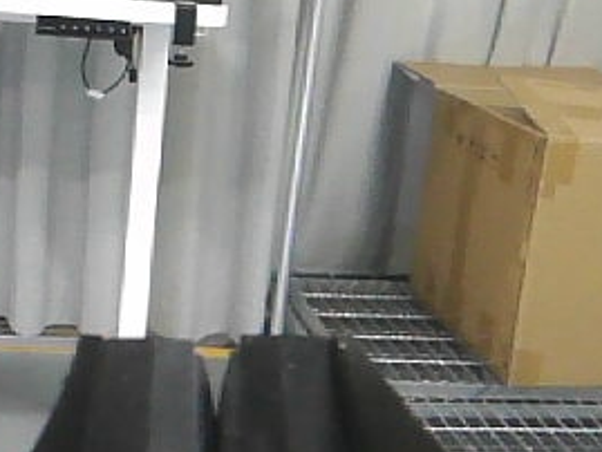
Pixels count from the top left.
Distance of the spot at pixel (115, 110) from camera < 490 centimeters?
Yes.
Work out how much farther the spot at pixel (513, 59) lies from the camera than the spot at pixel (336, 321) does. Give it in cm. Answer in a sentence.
Subtracting the depth of the spot at pixel (336, 321) from that of the spot at pixel (513, 59) gives 34 centimeters.
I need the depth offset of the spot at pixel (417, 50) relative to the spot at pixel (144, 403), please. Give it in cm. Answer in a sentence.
The spot at pixel (417, 50) sits deeper in the scene than the spot at pixel (144, 403), by 230 centimeters.
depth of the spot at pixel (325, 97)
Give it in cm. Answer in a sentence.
The z-distance from the camera to the spot at pixel (325, 97) is 238 centimeters.
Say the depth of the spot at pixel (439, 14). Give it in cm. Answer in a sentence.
Seen from the camera, the spot at pixel (439, 14) lies at a depth of 238 centimeters.
